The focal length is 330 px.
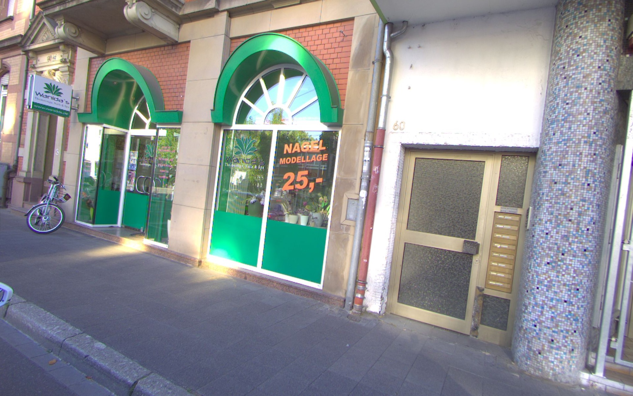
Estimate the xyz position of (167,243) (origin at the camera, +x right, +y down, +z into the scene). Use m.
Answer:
(-2.95, 0.70, 6.40)

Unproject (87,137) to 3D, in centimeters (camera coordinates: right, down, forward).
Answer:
(-544, -157, 769)

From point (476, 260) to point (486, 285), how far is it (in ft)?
0.99

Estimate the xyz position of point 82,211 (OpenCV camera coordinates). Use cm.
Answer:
(-567, 10, 782)

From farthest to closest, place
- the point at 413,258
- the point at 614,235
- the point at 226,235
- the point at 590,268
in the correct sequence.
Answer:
1. the point at 226,235
2. the point at 413,258
3. the point at 614,235
4. the point at 590,268

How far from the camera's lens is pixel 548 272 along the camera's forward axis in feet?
10.3

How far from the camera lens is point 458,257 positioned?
4.08 m

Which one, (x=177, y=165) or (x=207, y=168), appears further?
(x=177, y=165)

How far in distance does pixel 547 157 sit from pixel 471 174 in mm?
929

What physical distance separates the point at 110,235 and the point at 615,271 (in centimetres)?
806

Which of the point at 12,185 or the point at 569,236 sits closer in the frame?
the point at 569,236

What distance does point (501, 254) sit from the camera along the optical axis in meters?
3.87

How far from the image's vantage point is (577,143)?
3046mm

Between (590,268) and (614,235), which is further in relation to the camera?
(614,235)

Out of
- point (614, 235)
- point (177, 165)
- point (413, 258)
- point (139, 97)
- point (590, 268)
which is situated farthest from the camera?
point (139, 97)

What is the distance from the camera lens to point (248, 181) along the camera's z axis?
20.7 ft

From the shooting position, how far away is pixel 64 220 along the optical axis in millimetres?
7139

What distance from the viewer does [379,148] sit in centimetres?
417

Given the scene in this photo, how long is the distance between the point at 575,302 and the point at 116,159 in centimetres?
1052

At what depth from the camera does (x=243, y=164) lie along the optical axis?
6014mm

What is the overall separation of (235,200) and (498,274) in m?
4.36

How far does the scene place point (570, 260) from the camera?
3.04 meters

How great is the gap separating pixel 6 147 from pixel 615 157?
45.9 ft
